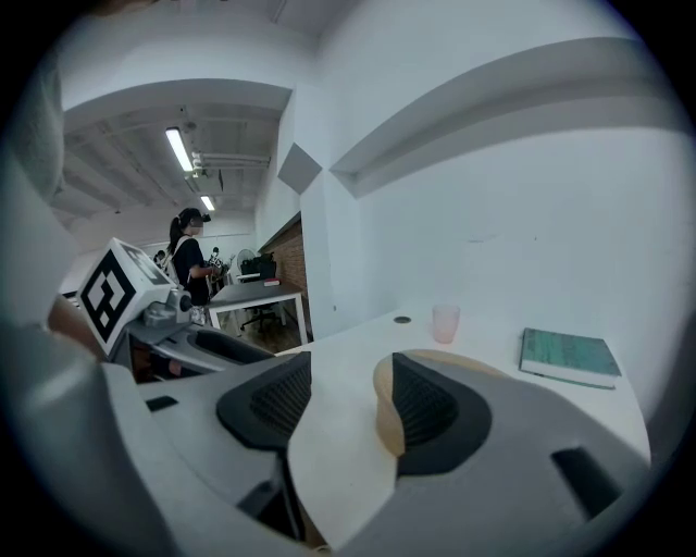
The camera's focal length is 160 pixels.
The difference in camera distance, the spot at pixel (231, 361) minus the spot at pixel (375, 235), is -676 millimeters.
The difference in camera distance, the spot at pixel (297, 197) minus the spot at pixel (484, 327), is 939 millimeters.
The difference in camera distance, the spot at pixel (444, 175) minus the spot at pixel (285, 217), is -1260 millimeters.
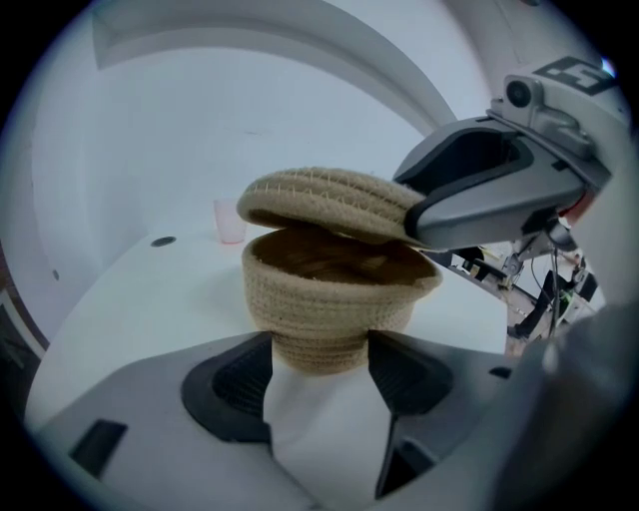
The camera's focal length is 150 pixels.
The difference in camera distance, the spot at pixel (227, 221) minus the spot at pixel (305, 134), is -113 millimeters.
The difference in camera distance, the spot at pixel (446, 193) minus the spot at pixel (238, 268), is -178 millimeters.
